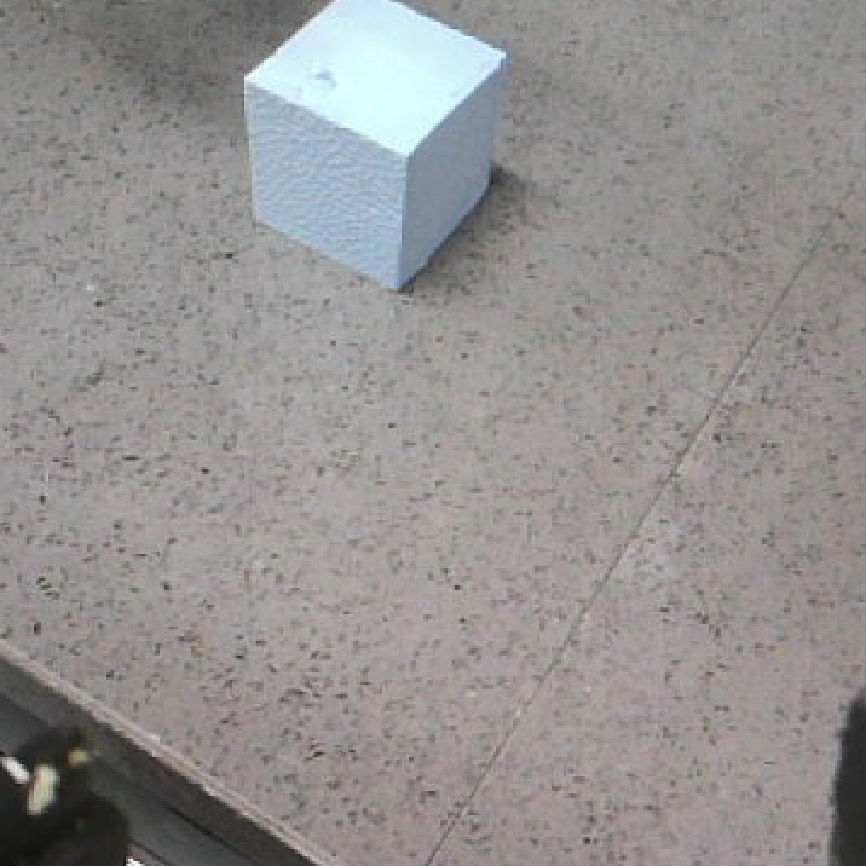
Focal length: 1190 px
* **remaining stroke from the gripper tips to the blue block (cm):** 27.9
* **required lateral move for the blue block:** left
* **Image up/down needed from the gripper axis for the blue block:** up
